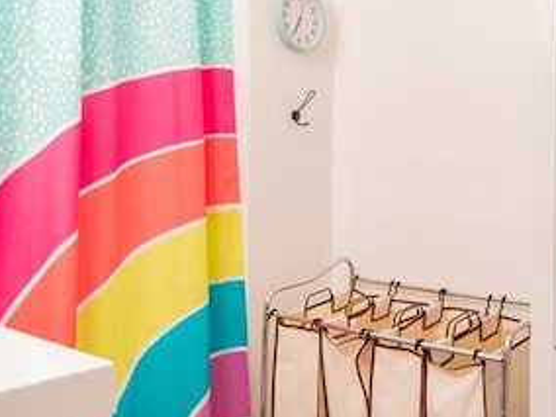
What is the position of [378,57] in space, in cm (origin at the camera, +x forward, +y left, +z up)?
(220, -37, 54)

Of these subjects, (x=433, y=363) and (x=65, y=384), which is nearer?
(x=65, y=384)

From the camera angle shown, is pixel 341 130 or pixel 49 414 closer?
pixel 49 414

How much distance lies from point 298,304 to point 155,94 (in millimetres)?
883

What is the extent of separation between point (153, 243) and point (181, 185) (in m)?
0.20

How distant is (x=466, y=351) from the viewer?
1.55 meters

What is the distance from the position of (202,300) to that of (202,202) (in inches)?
12.1

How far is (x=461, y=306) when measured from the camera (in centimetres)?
199

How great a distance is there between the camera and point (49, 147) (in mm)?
1686

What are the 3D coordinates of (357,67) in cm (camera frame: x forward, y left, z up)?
(226, -30, 52)

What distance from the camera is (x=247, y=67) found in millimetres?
2072

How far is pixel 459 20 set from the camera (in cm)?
196

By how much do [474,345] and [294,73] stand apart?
1112 millimetres

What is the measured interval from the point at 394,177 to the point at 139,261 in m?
0.89

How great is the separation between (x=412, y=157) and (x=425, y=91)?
23 centimetres

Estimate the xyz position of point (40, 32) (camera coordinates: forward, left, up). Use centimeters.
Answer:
(171, 61, 46)

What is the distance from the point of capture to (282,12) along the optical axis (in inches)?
82.8

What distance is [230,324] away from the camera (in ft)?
6.95

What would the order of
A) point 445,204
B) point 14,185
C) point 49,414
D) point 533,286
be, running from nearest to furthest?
1. point 49,414
2. point 533,286
3. point 14,185
4. point 445,204

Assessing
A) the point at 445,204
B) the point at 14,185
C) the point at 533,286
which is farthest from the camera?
the point at 445,204

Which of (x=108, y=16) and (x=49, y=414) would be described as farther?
(x=108, y=16)

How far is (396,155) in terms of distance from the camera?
2.16 m

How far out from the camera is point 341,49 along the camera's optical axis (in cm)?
231
